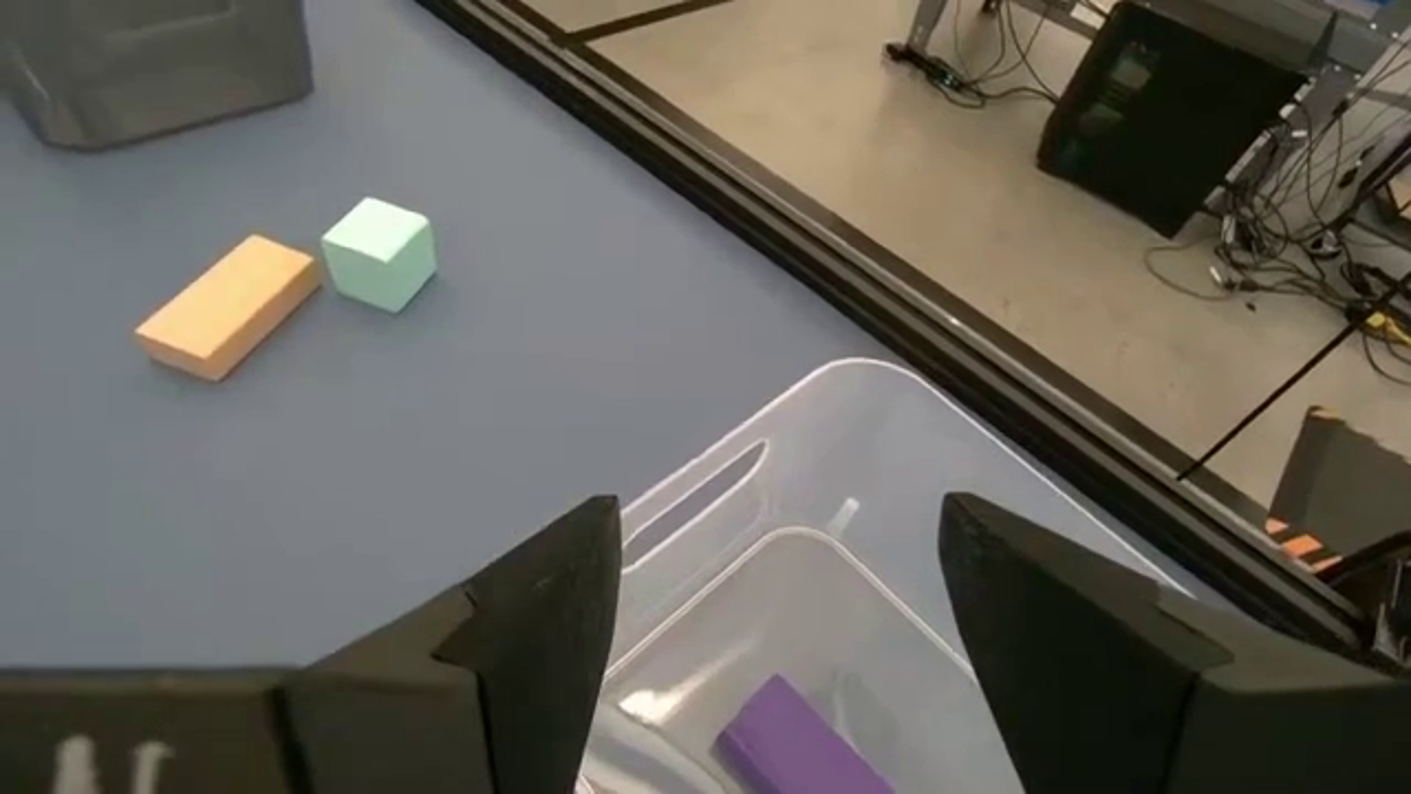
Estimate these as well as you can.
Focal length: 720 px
1. To drag the light teal cube at pixel x=380, y=245 away from the purple block at pixel x=785, y=753, should I pull it leftward in the picture? Answer in JSON.
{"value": "yes"}
2. If things can only be pushed leftward in the camera's view, which of the salmon-orange bar or the purple block at pixel x=785, y=753 should be pushed to widen the gap between them? Answer in JSON.
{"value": "the salmon-orange bar"}
3. Suppose the salmon-orange bar and a cup placed at the exact middle of the image trade positions. Which way does the salmon-orange bar travel, right or left? Answer in JSON.
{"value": "right"}
